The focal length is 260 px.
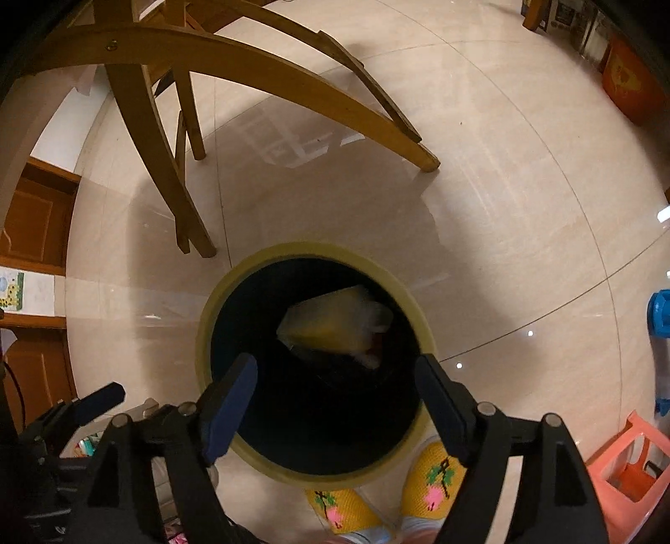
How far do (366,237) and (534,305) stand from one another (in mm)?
336

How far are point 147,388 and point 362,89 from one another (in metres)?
1.036

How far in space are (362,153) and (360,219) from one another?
0.148 meters

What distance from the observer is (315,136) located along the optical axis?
500 millimetres

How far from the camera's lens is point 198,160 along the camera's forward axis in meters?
0.596

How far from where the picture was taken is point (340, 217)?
46.6cm

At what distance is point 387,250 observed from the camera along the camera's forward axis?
0.437 metres

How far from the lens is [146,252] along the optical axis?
0.635 m

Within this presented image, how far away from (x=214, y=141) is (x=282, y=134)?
0.785 ft

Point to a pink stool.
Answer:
[628, 460]

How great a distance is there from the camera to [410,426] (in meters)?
0.180

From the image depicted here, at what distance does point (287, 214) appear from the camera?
0.498 m

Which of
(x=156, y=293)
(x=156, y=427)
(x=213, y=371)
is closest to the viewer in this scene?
(x=156, y=427)

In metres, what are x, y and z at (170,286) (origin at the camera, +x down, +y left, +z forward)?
(-0.004, 0.445, 0.586)

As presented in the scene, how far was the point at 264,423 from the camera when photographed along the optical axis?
26.8 centimetres

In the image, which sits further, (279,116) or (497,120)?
(279,116)

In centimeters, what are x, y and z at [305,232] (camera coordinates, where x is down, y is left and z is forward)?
(-10.7, 5.8, 48.4)

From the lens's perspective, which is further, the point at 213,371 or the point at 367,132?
the point at 367,132
